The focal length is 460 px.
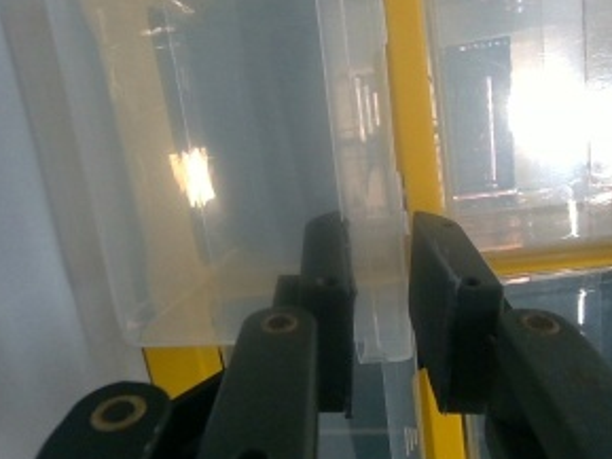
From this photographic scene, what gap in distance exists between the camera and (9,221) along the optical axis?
13.2 centimetres

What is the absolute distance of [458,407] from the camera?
0.081 m

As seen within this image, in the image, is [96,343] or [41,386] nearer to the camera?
[41,386]

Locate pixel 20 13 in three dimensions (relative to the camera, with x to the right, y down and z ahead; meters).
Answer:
(-0.086, -0.065, 0.144)

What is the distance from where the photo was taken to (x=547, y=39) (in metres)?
0.151

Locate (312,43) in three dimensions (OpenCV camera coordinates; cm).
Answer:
(0.2, -6.2, 15.3)

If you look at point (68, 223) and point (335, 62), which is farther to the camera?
point (68, 223)

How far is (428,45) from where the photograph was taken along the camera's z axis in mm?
150

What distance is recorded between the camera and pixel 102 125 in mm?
167

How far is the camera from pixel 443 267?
0.083 m

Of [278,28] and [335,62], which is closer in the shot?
[335,62]

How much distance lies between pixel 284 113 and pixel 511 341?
117 mm

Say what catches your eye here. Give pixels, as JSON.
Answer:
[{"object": "clear plastic drawer", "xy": [238, 159]}]

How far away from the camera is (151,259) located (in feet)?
0.569

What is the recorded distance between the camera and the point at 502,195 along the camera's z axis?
161mm

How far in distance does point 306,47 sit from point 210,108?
40mm

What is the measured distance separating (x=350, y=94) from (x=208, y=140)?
0.219ft

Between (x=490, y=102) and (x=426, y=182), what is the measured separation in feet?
0.121
